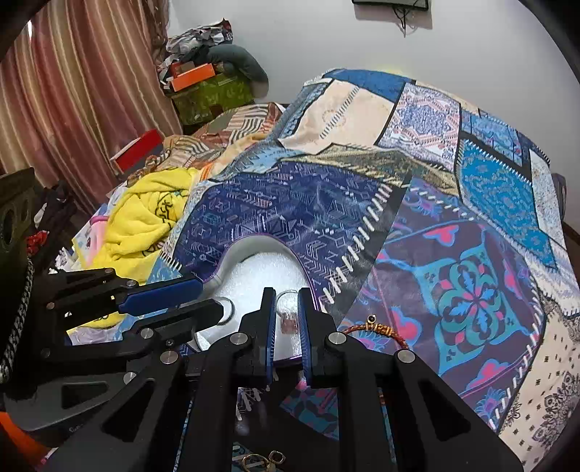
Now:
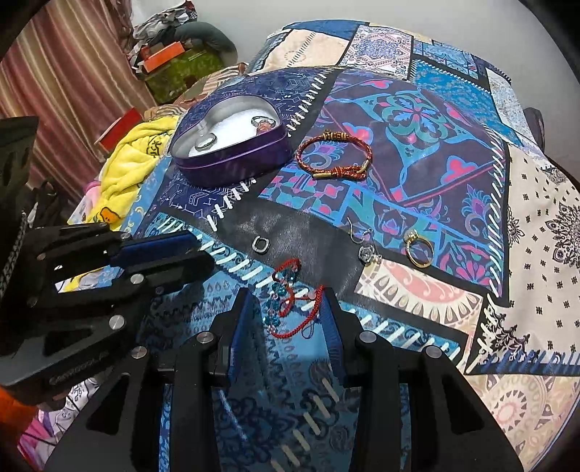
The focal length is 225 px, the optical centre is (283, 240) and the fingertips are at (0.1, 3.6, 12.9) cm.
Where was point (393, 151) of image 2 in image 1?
[435, 357]
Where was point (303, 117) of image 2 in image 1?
[345, 279]
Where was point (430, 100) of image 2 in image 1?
[491, 261]
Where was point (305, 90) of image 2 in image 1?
[353, 226]
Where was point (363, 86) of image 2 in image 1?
[426, 239]
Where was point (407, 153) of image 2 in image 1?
[448, 357]
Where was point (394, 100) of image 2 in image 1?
[457, 275]
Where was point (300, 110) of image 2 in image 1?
[343, 266]
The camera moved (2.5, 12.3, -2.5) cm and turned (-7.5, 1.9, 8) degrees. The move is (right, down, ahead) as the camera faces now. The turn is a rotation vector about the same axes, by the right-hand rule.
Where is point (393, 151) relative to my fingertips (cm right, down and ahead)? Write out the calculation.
Match in image 1: (435, 357)
Lens distortion: too large to triangulate
Estimated depth ≈ 15.4 cm
Right of the camera ≈ 8.9 cm
Down from the camera ≈ -7.1 cm
Offset = (right, down, depth) − fingertips = (8.9, -7.1, 15.4) − (0.1, 3.6, 12.9) = (8.8, -10.7, 2.5) cm
Between the fingers? no
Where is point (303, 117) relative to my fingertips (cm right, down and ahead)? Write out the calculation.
Match in image 1: (345, 279)
Lens distortion: too large to triangulate
Estimated depth ≈ 19.6 cm
Right of the camera ≈ 2.0 cm
Down from the camera ≈ -12.0 cm
Offset = (right, down, depth) − fingertips = (2.0, -12.0, 19.6) − (0.1, 3.6, 12.9) = (1.9, -15.6, 6.7) cm
Between the fingers? no
